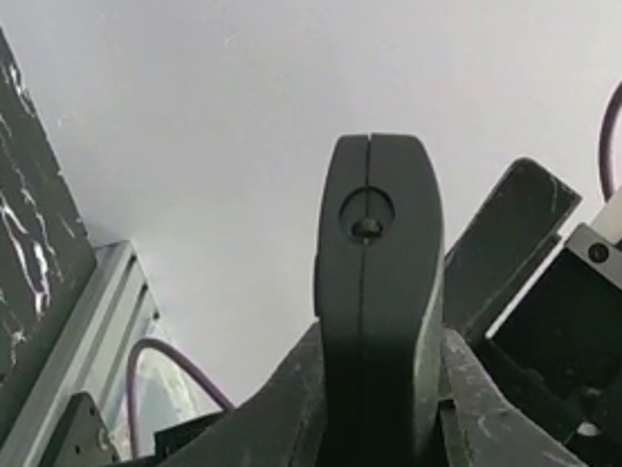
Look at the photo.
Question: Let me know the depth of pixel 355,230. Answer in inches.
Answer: 3.6

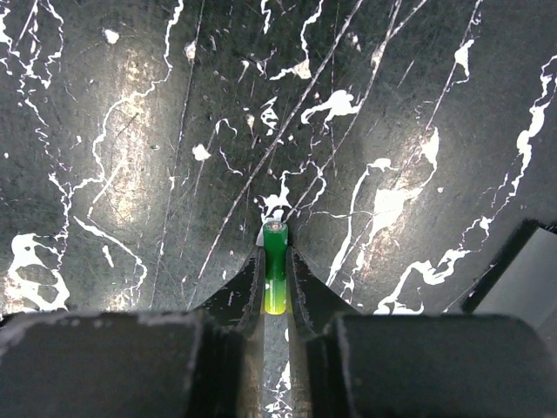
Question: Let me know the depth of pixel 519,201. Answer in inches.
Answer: 5.7

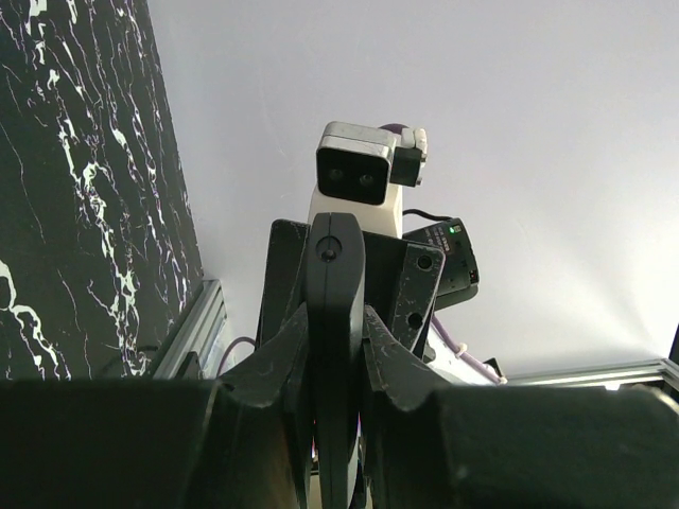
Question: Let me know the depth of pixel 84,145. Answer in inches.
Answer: 14.1

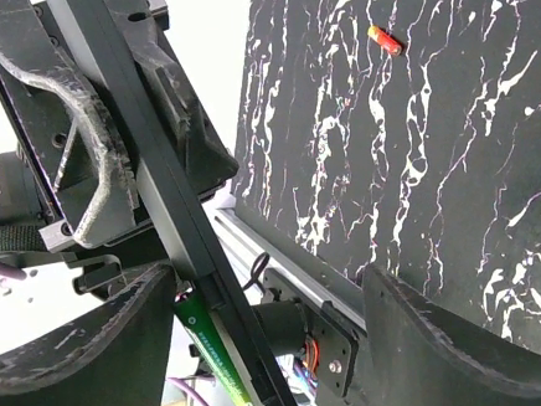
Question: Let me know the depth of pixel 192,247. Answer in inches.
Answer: 4.8

